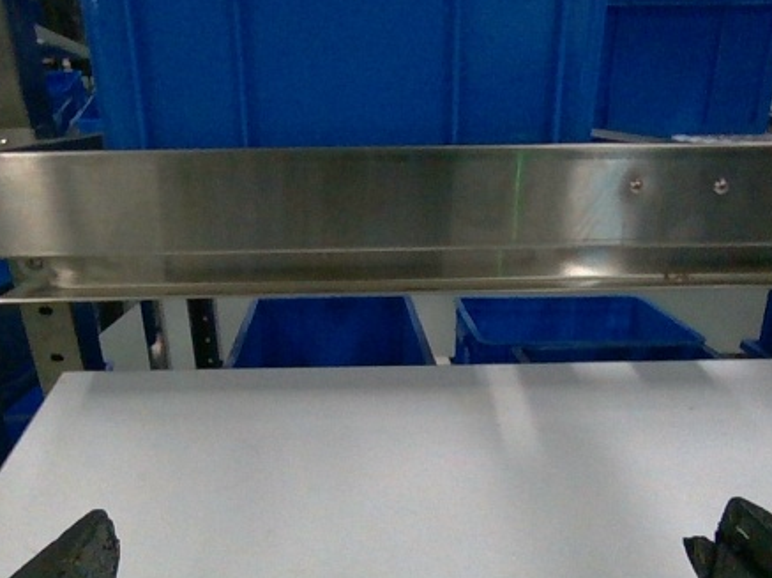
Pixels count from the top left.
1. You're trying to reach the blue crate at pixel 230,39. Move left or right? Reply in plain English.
With respect to the fingers, the blue crate at pixel 230,39 is located on the left.
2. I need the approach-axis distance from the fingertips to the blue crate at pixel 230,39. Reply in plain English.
In the gripper's forward direction, the gap from the tips to the blue crate at pixel 230,39 measures 16.1 inches.
